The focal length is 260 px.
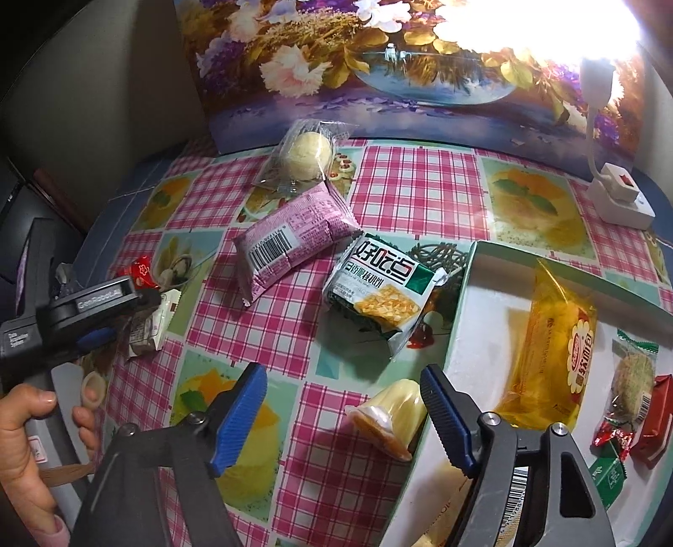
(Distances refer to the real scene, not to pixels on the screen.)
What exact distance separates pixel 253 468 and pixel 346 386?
0.309 feet

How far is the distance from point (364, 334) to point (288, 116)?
0.896ft

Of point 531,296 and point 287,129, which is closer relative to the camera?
point 531,296

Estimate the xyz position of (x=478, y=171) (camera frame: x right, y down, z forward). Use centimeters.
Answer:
(13.9, -12.6, 21.2)

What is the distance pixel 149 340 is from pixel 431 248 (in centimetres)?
25.8

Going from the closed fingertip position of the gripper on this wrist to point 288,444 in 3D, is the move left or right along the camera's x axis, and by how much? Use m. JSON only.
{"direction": "left", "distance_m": 0.036}

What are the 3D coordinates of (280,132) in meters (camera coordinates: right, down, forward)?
(-0.078, -0.211, 0.279)

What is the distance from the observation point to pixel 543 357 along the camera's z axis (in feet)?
0.366

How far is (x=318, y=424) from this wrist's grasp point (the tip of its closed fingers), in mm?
56

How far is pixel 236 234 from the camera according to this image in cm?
23.7

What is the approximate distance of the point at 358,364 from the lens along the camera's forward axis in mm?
166

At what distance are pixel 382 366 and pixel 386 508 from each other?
3.87 inches

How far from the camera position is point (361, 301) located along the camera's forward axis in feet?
0.511

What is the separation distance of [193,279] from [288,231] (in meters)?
0.124

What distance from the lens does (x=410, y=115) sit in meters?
0.223

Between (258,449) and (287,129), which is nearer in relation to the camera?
(258,449)

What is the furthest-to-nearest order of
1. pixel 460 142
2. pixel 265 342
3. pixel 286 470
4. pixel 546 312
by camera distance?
pixel 460 142
pixel 265 342
pixel 286 470
pixel 546 312

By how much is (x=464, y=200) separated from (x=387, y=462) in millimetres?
216

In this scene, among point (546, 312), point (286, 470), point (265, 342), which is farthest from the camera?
point (265, 342)

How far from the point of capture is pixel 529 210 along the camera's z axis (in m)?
0.183

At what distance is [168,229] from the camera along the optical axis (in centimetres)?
27.7

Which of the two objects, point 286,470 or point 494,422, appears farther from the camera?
point 286,470

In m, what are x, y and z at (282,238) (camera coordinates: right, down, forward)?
(-0.042, -0.042, 0.179)

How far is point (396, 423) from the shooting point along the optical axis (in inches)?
4.50

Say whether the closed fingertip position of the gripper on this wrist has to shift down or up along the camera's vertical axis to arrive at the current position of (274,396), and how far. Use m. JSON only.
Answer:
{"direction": "down", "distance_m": 0.034}

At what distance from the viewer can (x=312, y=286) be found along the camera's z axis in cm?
19.7

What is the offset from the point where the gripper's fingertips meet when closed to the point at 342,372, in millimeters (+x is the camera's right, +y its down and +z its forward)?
(0, 14, 37)
